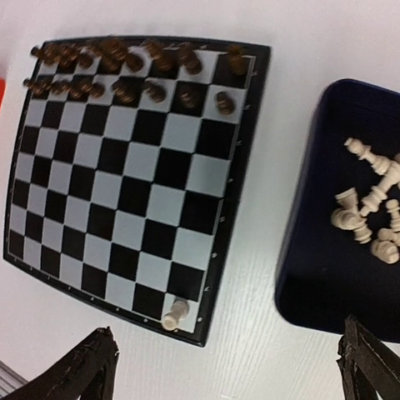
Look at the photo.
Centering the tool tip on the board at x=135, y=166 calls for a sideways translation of 81 millimetres left.
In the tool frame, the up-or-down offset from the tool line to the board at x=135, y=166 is 4 millimetres up.
